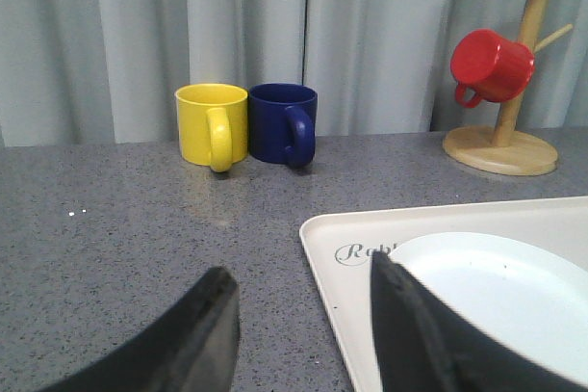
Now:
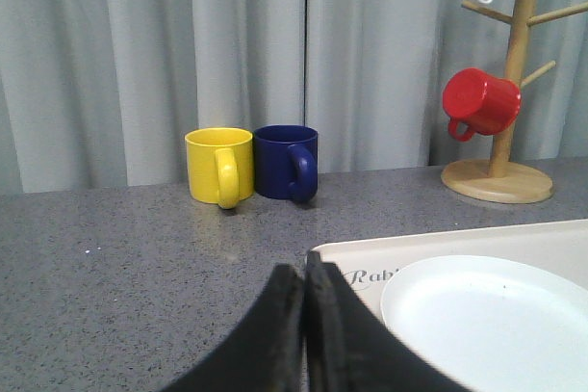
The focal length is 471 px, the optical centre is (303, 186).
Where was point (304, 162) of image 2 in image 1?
[302, 125]
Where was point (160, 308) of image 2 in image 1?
[146, 279]
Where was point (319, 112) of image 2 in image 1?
[319, 69]
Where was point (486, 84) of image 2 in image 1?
[499, 47]
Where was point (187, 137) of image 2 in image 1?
[177, 93]
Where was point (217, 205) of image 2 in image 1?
[208, 168]
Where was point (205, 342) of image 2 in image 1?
hidden
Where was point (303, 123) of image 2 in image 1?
[301, 81]
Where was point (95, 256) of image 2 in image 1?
[80, 219]
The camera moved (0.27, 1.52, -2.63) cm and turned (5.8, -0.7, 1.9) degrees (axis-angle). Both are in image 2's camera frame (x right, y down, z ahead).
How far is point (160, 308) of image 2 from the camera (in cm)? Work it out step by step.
In image 1: (146, 279)
Lens distortion: small
Corrected for the turn = (146, 279) rotated by (-5.8, 0.7, -1.9) degrees = (152, 334)
Shift in y = 334 - 308 = 26 px
Pixels from centre = 334 - 186 = 148 px
Depth = (focal length * move down - pixels from centre * move ahead) / shift = (471 * 1.52 - 148 * (-2.63)) / 26 = (715.92 - (-389.24)) / 26 = 1105.16 / 26 = 42.5 cm
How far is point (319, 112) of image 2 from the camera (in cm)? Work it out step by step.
In image 1: (319, 69)
Lens distortion: small
Corrected for the turn = (319, 69) rotated by (-5.8, 0.7, -1.9) degrees = (321, 118)
Shift in y = 118 - 112 = 6 px, too small to triangulate
Estimated depth ~ 68.3 cm
